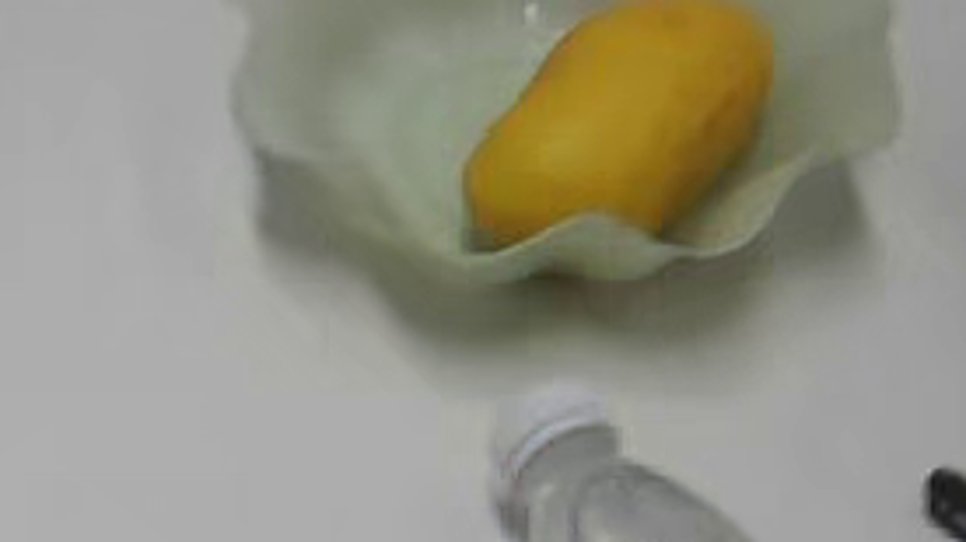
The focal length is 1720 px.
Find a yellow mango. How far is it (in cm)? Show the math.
Location: (642, 106)
Opposite edges: (545, 64), (694, 197)
Span in pixels = sqrt((694 - 545)**2 + (197 - 64)**2) = 200 px
Physical span ~ 6.1 cm
Depth = focal length * physical span / span in pixels = 1720 * 6.1 / 200 = 52.5 cm
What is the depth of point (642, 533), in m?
0.411
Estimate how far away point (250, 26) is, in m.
0.539
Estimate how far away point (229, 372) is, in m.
0.505
